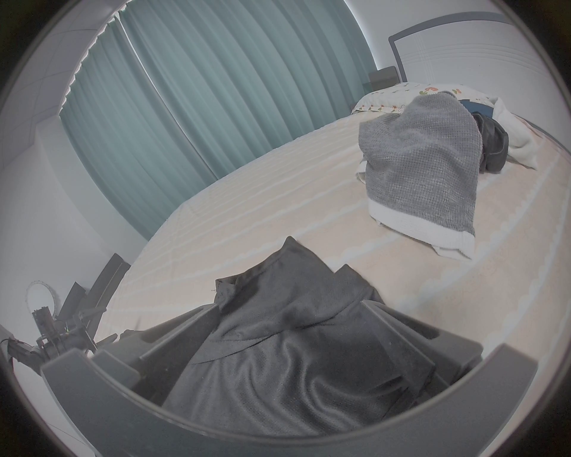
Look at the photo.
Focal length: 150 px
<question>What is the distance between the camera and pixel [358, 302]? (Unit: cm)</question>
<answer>11.5 cm</answer>
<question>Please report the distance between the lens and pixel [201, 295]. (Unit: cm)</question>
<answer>23.4 cm</answer>
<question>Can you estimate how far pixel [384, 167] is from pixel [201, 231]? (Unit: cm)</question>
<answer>48.7 cm</answer>
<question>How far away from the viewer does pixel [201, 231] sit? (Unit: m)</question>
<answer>0.449 m</answer>
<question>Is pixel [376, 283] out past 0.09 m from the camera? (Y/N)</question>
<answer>Y</answer>
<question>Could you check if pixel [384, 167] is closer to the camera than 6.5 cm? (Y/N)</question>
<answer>N</answer>
